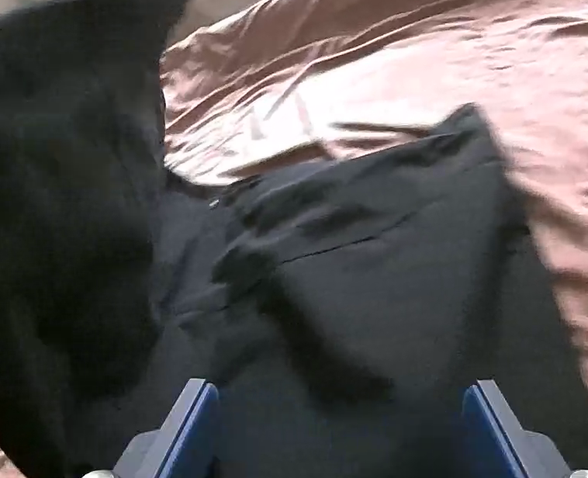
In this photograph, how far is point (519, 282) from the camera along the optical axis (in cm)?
28.1

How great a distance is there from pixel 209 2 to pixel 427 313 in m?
1.019

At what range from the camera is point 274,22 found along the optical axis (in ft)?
2.483

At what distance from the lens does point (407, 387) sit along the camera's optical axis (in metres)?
0.258

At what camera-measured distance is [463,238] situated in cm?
31.7

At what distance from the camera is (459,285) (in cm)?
29.2

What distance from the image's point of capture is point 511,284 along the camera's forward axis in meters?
0.282

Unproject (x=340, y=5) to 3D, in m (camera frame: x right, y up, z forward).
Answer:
(0.068, 0.371, 0.703)

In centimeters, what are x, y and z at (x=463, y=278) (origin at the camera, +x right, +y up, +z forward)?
(10.7, -2.5, 29.5)

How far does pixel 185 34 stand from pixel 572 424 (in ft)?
3.820

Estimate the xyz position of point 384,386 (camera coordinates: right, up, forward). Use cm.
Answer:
(5.1, -8.4, 26.4)

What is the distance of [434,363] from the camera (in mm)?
262

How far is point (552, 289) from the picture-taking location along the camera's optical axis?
26.7 cm

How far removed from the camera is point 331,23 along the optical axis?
2.382 ft
